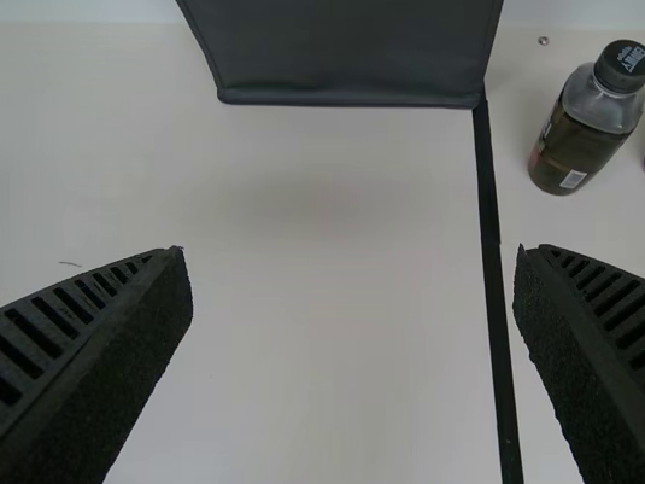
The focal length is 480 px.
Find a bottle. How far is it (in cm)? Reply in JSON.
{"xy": [598, 108], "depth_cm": 38.2}
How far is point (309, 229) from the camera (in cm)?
47.7
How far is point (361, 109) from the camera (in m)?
0.540
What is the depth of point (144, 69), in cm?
56.2
